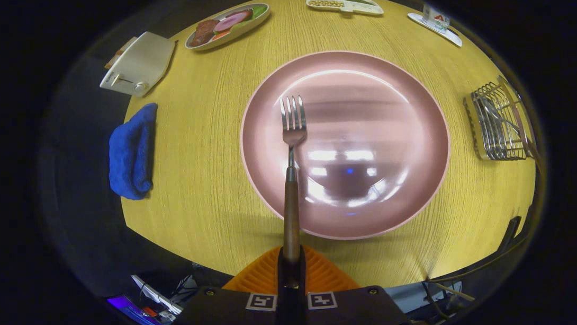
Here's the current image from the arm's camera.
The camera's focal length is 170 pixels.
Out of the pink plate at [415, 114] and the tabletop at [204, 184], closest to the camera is the pink plate.
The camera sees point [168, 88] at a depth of 0.256 m.
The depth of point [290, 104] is 0.168 m.
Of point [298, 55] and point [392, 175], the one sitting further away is point [298, 55].
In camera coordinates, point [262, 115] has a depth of 0.171 m.
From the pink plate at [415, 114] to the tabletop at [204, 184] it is 0.258 m.
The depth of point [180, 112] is 0.227 m.
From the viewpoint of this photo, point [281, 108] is 0.168 m away.
